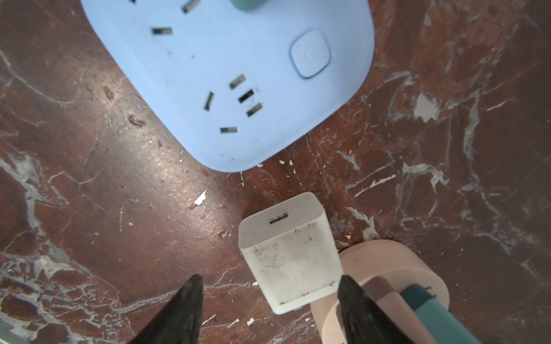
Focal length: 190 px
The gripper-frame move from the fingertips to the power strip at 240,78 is one centimetre left, eight centimetres up and three centimetres forward.
